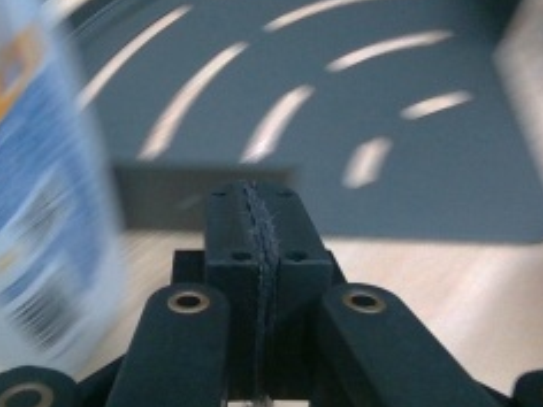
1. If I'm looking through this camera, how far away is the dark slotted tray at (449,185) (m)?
around 0.197 m
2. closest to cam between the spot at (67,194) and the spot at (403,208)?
the spot at (67,194)
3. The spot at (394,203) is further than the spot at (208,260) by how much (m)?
around 0.110 m
